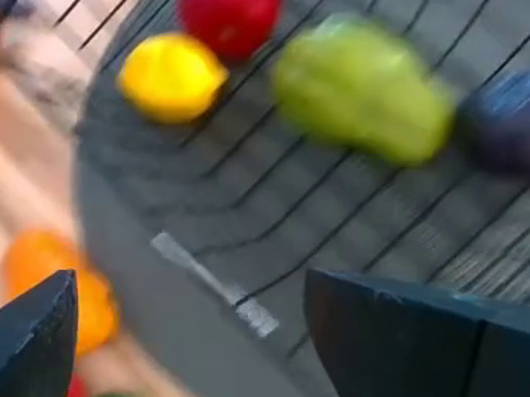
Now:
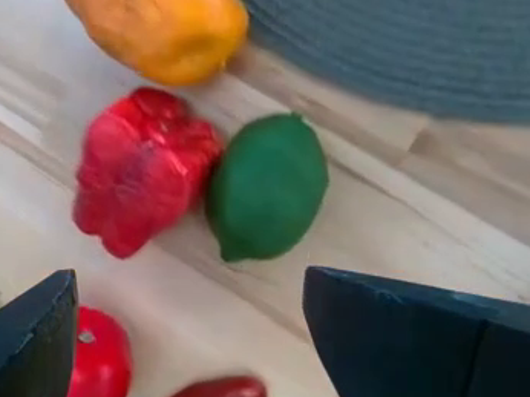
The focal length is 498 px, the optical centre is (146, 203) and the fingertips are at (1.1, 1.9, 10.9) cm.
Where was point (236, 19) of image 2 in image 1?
[109, 318]
